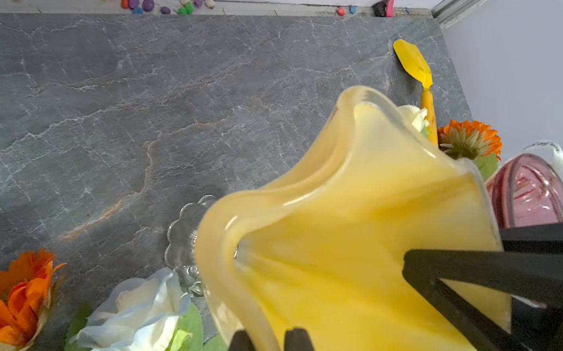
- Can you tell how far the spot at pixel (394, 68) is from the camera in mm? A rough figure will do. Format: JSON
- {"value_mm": 532}
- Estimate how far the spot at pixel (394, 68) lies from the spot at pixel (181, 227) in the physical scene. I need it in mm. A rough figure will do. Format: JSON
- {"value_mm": 427}
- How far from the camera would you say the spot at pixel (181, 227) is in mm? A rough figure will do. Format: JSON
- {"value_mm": 299}
